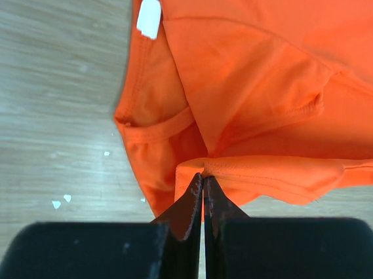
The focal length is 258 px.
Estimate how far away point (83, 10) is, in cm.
18.0
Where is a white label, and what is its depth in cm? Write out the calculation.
Location: (149, 16)
Opposite edges: (138, 14), (159, 19)
Apparent span = √((159 - 138)² + (19 - 14)²) = 22 px
Actual span ≈ 1.6 cm
Distance = focal length × actual span / apparent span = 258 × 1.6 / 22 = 18.8 cm
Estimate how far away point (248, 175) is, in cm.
18.9
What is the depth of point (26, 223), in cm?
21.5
